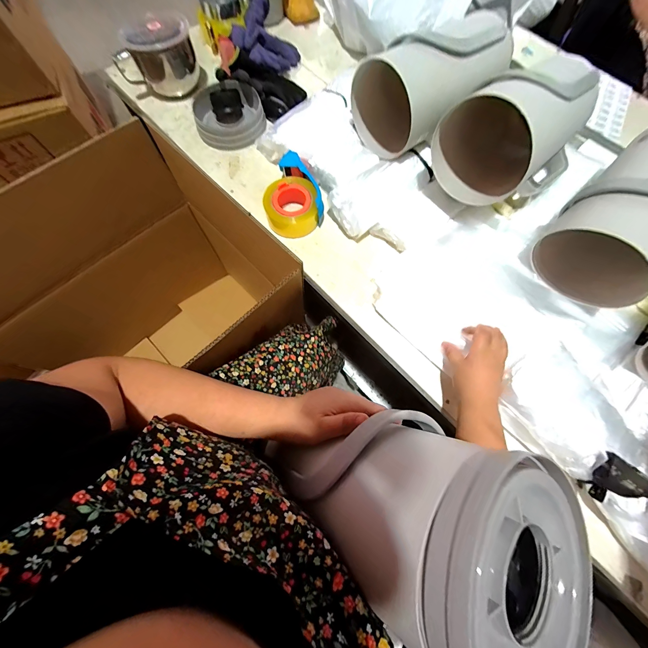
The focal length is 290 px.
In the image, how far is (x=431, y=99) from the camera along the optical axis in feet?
1.61

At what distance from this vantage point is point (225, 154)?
65.3 centimetres

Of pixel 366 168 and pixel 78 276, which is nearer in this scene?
pixel 366 168

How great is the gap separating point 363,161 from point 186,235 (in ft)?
1.98

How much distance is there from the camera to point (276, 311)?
55.1 cm

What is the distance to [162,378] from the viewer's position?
32.7 centimetres

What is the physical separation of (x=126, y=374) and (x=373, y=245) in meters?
0.46

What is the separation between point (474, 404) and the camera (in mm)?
403

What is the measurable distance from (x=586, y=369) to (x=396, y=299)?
0.30 meters

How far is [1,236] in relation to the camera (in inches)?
22.54

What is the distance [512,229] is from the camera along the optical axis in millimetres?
545

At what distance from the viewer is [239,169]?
2.089 feet

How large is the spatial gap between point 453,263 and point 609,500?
16.32 inches

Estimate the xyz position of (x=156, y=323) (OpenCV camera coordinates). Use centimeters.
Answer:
(-63.2, -0.3, 109.0)

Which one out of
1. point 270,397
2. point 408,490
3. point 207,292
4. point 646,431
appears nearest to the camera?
point 408,490

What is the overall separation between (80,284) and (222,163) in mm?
503

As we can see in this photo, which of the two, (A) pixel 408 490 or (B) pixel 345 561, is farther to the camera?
(B) pixel 345 561

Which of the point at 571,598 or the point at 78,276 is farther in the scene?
the point at 78,276

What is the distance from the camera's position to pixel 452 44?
0.52 m

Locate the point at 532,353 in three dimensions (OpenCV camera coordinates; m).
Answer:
(0.321, 0.045, 0.447)

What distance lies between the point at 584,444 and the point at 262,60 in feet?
3.17

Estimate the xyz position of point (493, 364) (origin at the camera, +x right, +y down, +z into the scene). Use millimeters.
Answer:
(258, 61, 441)

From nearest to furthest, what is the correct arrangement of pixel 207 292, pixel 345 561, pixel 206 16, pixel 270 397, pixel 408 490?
pixel 408 490 < pixel 345 561 < pixel 270 397 < pixel 206 16 < pixel 207 292
